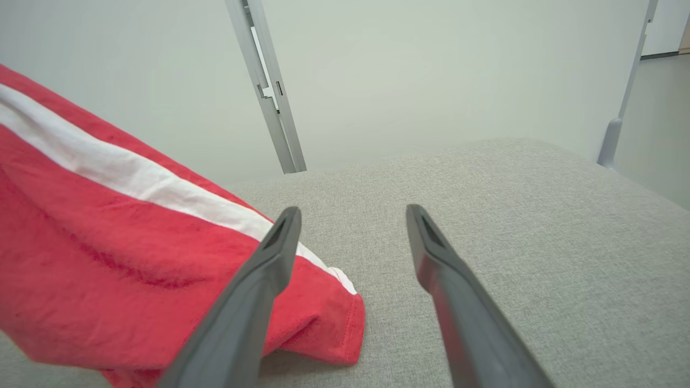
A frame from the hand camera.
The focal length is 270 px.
I want to know how far the point at x=610, y=182 is from the garment seen at x=108, y=253. In centimetres, please. Return JSON.
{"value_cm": 49.6}
The garment seen at x=108, y=253 and the point at x=529, y=83: how much farther off is the second one in centimetres? Return JSON.
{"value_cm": 55.8}
Please tell me the depth of the point at x=184, y=16 as seen from the camera. In centimetres, please. Return JSON.
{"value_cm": 62.8}
What's the depth of the point at x=450, y=312 in this frame in centimetres? Return JSON.
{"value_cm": 6.8}
The point at x=610, y=182 is how far from the camera in centimetres? Return JSON.
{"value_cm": 31.8}
What is the depth value of the point at x=616, y=372 in centimetres? Return JSON.
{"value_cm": 15.6}
How far does the camera sit from the point at x=503, y=161 in centimetres? Return JSON.
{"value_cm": 40.1}
i need the depth for the point at x=459, y=215
In centimetres, please. Return JSON.
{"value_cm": 30.2}
